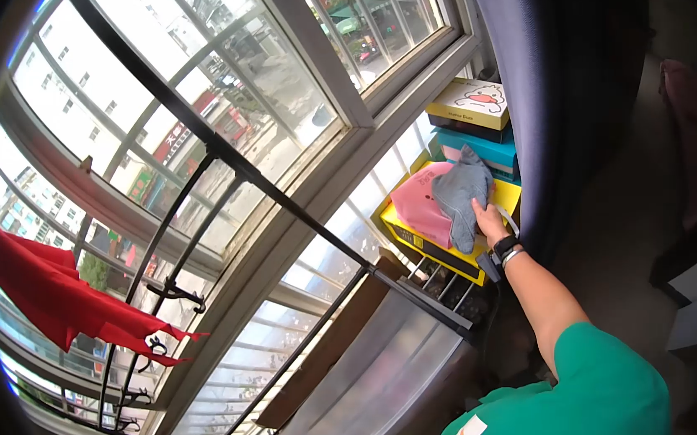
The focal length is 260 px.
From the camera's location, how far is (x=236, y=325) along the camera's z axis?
51.5 cm

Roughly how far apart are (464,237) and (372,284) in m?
0.290

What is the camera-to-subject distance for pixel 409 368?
0.549 m

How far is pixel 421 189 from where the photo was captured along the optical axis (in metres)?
0.675

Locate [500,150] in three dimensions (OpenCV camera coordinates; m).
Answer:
(0.385, -0.175, 0.561)

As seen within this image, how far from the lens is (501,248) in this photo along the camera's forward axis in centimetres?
41.0

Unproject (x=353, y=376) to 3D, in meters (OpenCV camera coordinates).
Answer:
(0.006, 0.422, 0.591)

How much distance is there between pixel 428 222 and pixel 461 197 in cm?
10.4

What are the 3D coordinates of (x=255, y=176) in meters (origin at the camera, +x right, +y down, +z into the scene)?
(-0.109, -0.048, 0.285)

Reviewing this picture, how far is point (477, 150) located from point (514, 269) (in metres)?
0.373

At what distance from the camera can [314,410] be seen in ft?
1.911

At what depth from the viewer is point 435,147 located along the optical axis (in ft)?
2.738

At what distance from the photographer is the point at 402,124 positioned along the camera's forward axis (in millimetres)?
585

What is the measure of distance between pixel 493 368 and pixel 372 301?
0.525 metres

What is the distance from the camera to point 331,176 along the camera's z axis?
0.530 meters

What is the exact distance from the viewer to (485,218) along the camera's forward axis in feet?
1.544
